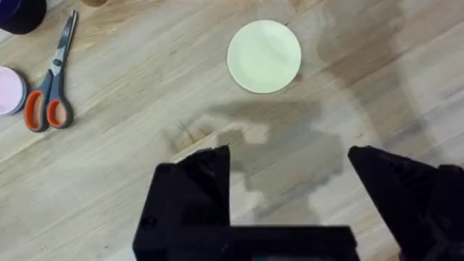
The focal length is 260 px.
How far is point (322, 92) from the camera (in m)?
0.41
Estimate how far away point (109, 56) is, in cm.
43.8
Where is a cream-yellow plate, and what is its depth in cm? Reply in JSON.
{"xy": [264, 49], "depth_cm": 41.6}
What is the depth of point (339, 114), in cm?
41.3
